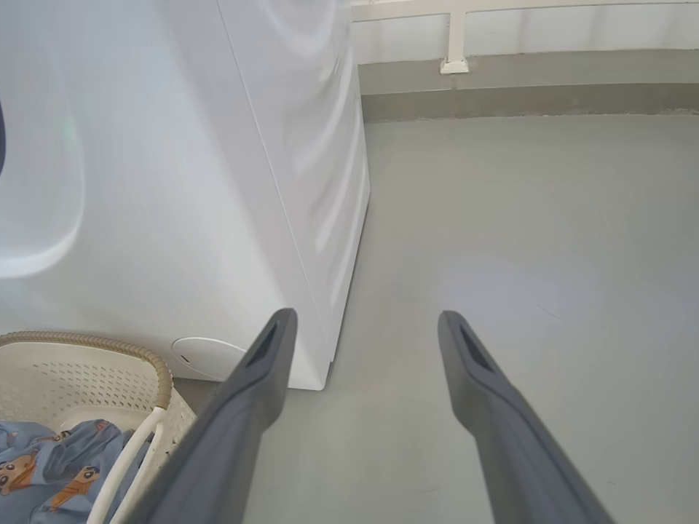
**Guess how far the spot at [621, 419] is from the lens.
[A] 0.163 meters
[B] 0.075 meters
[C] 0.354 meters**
C

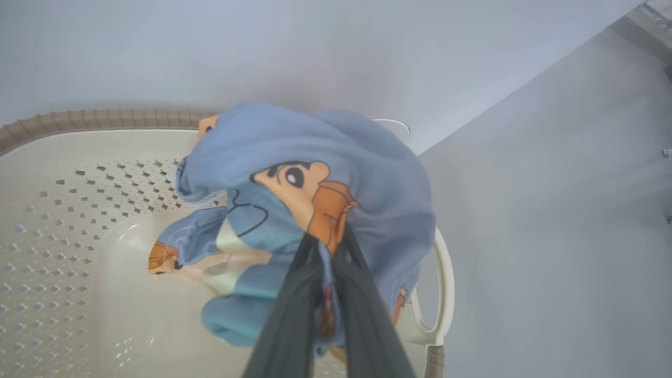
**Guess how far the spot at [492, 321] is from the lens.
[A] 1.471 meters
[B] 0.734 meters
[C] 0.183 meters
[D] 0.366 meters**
D

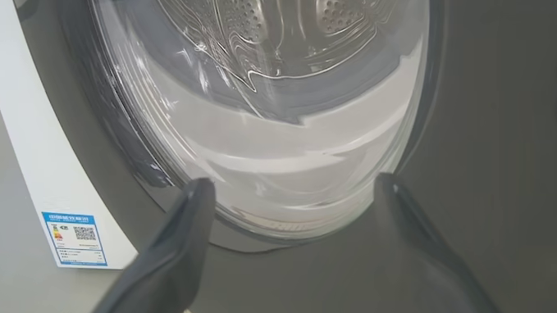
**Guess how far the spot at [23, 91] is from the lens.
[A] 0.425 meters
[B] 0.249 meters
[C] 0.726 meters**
A

